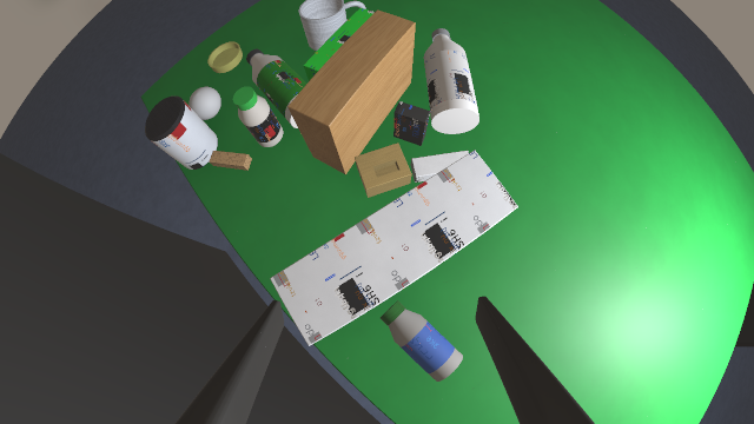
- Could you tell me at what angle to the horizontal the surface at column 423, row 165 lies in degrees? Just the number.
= 0
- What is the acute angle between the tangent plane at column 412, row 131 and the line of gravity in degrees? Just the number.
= 0
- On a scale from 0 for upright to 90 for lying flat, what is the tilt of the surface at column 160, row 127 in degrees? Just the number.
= 89
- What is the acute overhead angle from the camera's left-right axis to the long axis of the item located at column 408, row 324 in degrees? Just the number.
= 46
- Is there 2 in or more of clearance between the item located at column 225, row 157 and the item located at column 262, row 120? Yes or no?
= no
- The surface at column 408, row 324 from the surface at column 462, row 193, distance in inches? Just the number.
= 6
